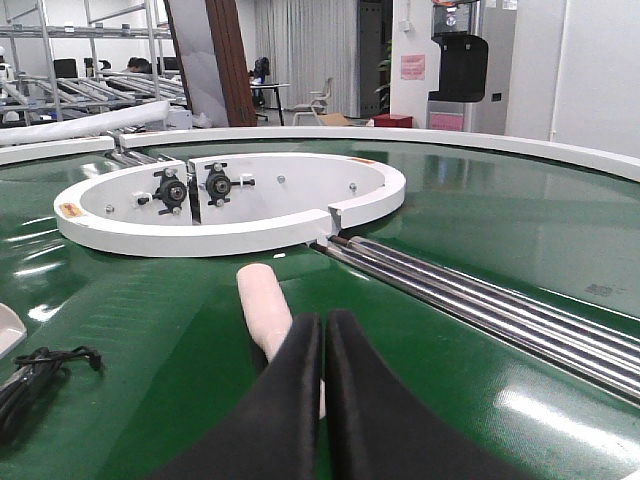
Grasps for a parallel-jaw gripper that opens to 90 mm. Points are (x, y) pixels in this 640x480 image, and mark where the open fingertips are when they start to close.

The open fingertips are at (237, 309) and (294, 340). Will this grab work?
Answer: No

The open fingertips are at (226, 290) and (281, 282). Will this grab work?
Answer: No

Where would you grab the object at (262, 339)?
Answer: [[232, 330], [297, 321]]

